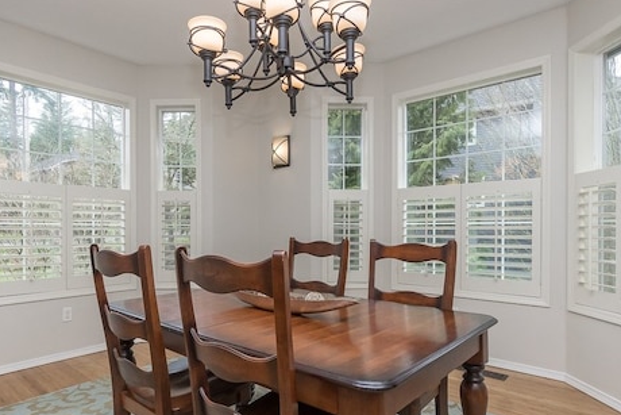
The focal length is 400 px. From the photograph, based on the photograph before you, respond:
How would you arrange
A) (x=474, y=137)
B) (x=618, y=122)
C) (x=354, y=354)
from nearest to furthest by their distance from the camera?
(x=354, y=354) → (x=618, y=122) → (x=474, y=137)

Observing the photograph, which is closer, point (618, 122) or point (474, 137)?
point (618, 122)

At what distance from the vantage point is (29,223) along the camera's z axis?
3.11 metres

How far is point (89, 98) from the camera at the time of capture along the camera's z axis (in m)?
3.63

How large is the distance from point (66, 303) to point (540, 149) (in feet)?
13.5

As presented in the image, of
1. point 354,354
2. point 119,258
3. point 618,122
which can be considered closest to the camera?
point 354,354

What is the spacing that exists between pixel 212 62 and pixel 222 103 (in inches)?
83.7

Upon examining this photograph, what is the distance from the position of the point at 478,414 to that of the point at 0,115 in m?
3.84

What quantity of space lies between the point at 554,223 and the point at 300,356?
275cm

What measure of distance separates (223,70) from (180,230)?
2146 mm

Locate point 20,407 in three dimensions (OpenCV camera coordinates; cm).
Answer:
(-186, 128, 233)

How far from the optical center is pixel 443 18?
131 inches

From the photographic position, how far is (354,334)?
144 cm

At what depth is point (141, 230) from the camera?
3.83 metres

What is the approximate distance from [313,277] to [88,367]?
6.94 ft

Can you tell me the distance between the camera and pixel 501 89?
355 centimetres

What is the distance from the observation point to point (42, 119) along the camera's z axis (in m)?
3.34

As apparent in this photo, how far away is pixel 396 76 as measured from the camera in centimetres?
398

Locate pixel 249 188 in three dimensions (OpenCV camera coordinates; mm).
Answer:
(-677, -195, 4291)

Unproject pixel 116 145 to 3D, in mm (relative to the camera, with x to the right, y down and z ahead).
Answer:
(-1907, -603, 3821)

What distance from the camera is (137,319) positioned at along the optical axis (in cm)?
160

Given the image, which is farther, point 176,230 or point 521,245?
point 176,230

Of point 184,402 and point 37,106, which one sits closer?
point 184,402
